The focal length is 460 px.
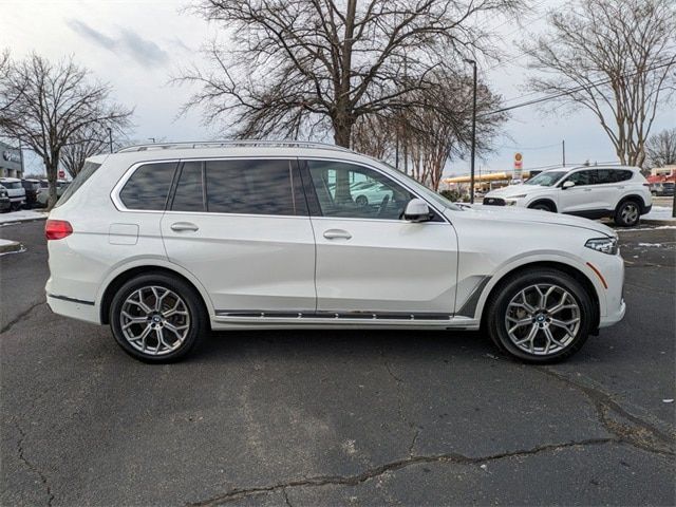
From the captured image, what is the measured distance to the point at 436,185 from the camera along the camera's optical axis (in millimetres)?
34812

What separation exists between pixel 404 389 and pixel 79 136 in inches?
1272

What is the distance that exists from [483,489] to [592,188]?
40.9 ft

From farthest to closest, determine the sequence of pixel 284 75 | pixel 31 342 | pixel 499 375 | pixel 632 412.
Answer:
pixel 284 75 → pixel 31 342 → pixel 499 375 → pixel 632 412

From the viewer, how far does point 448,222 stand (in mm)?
3740

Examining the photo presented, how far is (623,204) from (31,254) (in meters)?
15.2

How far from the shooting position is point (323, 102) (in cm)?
1548

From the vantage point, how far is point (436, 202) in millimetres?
3895

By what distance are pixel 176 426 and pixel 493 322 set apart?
8.13 ft

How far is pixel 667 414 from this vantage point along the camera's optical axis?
2.99 meters

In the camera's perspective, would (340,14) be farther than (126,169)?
Yes

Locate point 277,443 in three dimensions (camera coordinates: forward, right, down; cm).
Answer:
(276, -36, 113)

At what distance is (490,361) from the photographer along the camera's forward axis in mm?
3857

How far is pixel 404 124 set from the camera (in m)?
15.5

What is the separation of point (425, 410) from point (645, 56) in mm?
24127

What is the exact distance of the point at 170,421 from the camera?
9.81 ft

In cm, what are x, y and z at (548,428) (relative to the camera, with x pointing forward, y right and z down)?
(287, 131, 108)

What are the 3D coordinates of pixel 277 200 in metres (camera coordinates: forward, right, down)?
(3.82, -0.50, -0.44)

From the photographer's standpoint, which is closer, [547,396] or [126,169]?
[547,396]

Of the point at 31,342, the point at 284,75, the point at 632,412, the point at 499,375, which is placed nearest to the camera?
the point at 632,412

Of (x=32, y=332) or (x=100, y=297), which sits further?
(x=32, y=332)

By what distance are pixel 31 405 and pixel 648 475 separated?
383 centimetres

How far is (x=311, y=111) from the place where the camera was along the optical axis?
15781 mm
